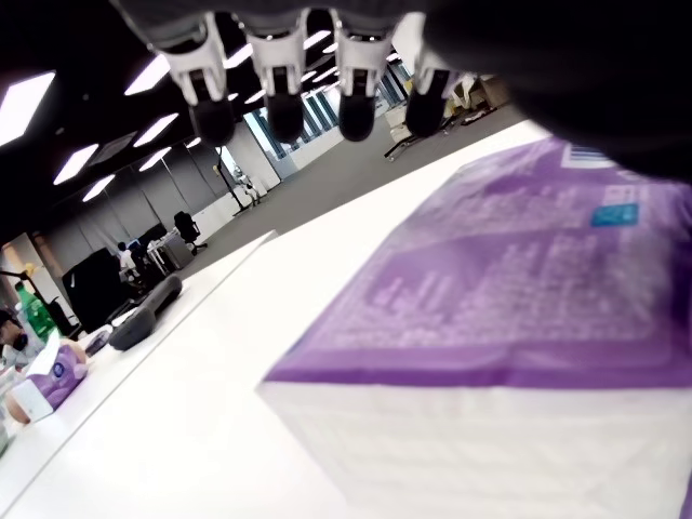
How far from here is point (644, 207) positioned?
0.248 ft

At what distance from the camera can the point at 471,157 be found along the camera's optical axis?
1.635 ft

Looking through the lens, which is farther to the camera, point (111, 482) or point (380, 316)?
point (111, 482)

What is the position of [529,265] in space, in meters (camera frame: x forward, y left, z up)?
(0.075, -0.033, -0.001)

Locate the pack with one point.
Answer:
(509, 315)

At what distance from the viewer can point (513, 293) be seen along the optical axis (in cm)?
7.1

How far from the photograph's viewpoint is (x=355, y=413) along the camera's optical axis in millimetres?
79

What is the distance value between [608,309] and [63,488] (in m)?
0.391

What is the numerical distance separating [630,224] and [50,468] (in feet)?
1.581

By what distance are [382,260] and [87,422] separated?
43.9 cm

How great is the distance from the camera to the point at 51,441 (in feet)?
1.337

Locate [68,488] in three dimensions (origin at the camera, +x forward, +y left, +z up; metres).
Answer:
(0.267, 0.223, -0.184)

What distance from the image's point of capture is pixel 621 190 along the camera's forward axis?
0.278 feet

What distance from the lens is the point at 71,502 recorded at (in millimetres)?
242

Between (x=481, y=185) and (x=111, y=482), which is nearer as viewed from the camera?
(x=481, y=185)

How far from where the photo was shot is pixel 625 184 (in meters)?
0.087

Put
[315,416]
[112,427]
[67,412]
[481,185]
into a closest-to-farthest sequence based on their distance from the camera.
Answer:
[315,416] → [481,185] → [112,427] → [67,412]

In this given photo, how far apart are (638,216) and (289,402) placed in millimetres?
79
